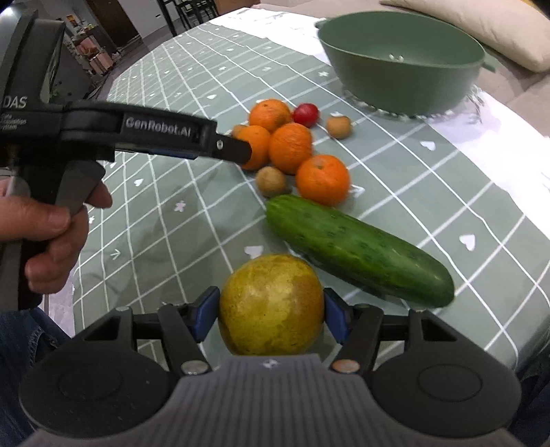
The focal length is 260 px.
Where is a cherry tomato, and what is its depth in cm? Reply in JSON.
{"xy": [306, 113], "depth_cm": 24.8}
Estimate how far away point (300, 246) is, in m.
0.179
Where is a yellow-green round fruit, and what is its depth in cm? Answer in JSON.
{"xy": [272, 304], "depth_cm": 11.3}
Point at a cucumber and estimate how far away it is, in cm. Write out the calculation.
Location: (354, 249)
Endpoints: (348, 277), (371, 225)
Size in the image = √((371 − 348)² + (277 − 225)²) = 57 px
True size ≈ 3.6 cm
Distance from the camera = focal length × true size / size in the image = 260 × 3.6 / 57 = 16.4 cm
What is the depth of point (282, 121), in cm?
24.6
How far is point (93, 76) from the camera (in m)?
2.731
